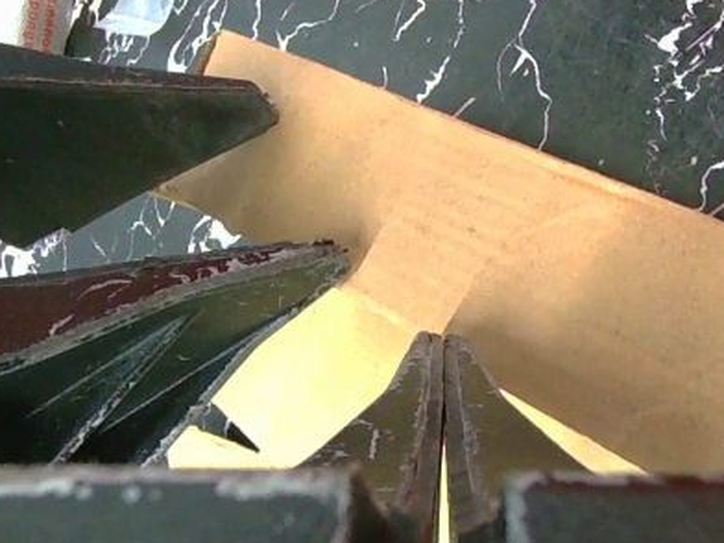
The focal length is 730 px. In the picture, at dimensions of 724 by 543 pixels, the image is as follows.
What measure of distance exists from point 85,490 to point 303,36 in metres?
0.298

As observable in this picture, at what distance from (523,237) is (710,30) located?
0.119 meters

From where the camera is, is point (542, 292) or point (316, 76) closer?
point (542, 292)

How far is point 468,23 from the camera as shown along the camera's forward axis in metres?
0.265

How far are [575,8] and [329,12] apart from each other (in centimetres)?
10.9

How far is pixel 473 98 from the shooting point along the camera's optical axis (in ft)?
0.861

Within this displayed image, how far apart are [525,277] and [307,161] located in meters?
0.067

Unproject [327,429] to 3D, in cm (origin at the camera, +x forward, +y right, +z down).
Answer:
(28.9, -1.3, 6.2)

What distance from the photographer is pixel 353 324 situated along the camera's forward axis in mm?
286

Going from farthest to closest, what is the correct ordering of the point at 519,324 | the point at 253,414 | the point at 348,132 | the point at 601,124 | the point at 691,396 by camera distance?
the point at 253,414 > the point at 601,124 > the point at 348,132 > the point at 519,324 > the point at 691,396

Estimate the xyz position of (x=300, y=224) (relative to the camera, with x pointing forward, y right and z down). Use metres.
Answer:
(0.184, -0.015, -0.012)

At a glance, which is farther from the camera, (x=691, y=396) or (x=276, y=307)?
(x=276, y=307)

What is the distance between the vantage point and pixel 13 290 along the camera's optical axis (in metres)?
0.128

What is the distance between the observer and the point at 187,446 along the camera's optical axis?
0.325 meters

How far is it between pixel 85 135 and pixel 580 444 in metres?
0.130

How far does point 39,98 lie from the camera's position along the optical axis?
0.163 m

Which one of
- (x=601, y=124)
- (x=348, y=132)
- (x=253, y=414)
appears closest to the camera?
(x=348, y=132)

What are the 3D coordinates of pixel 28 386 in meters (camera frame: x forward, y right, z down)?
(0.141, -0.061, 0.021)

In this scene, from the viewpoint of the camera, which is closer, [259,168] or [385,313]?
[385,313]

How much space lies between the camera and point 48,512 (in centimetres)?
3.5

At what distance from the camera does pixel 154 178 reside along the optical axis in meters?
0.195

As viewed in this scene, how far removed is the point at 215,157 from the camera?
0.668ft

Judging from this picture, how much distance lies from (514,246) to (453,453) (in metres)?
0.073
